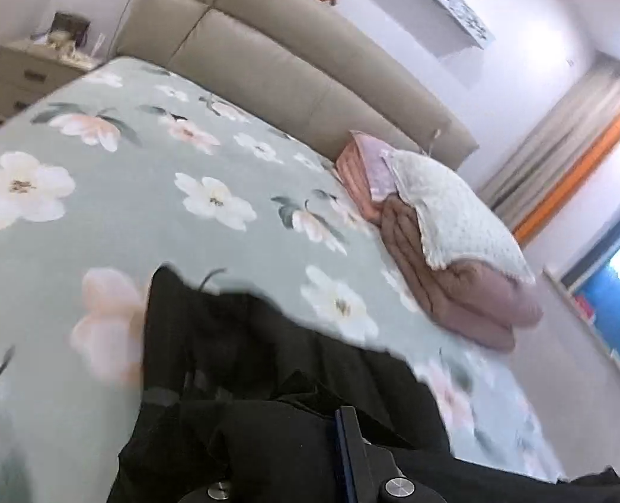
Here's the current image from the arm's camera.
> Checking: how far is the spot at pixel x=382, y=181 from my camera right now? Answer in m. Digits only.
1.415
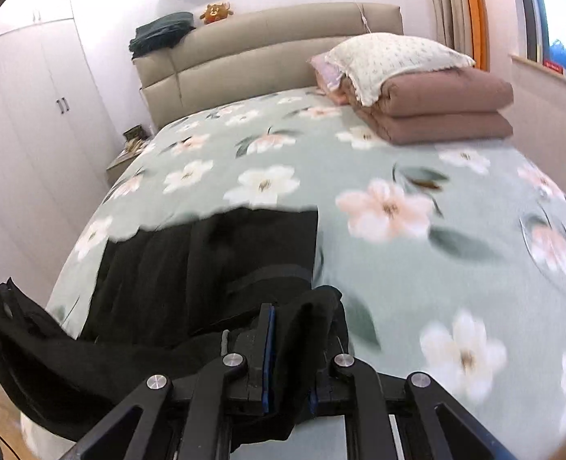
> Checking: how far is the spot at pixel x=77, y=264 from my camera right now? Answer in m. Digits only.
0.579
